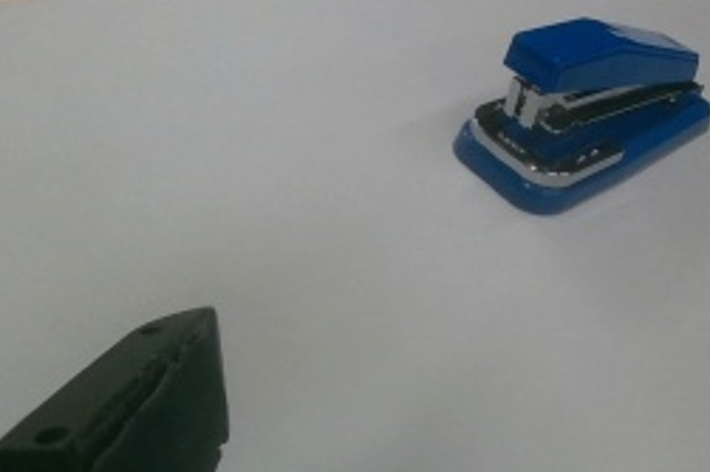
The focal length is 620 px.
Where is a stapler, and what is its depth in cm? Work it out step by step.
Position in the image: (603, 105)
Opposite edges: (470, 166), (677, 42)
Apparent size = √((677 - 470)² + (166 - 42)²) = 241 px
Physical size ≈ 10.4 cm
Distance from the camera = focal length × physical size / apparent size = 620 × 10.4 / 241 = 26.8 cm
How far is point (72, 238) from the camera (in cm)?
19.6
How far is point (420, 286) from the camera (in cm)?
20.6
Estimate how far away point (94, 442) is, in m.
0.063
